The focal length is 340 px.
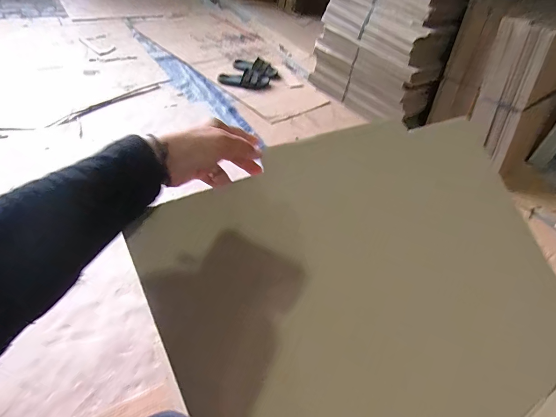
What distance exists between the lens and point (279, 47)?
2021mm

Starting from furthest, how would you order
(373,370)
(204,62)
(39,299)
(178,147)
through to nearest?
(204,62), (373,370), (178,147), (39,299)

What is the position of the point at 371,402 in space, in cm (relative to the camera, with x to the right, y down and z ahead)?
(13.3, 27.6, 47.6)

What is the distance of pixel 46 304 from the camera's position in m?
0.27

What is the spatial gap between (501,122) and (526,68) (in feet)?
0.61

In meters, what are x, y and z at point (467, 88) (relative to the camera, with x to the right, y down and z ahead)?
(0.737, -0.469, 1.306)

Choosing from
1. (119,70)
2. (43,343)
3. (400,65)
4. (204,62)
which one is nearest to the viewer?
(43,343)

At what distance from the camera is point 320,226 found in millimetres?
546

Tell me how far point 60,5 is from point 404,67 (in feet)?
7.44

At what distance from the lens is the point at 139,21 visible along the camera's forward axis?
2.12 meters

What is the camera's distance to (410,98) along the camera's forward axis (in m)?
1.42

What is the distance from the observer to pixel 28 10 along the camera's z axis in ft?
7.09

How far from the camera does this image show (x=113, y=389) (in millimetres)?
726

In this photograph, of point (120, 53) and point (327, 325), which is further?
point (120, 53)

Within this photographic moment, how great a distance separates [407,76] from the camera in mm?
1348

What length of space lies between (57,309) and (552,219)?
5.254 feet

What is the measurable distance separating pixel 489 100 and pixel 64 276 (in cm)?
140.3

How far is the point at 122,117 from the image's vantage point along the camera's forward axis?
1.42m

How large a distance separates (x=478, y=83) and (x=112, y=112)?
4.794ft

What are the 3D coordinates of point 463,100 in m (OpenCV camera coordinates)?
(0.737, -0.429, 1.336)

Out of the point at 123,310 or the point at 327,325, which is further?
the point at 123,310

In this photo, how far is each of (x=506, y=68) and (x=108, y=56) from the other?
182.1 cm

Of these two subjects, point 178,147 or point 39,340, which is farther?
point 39,340
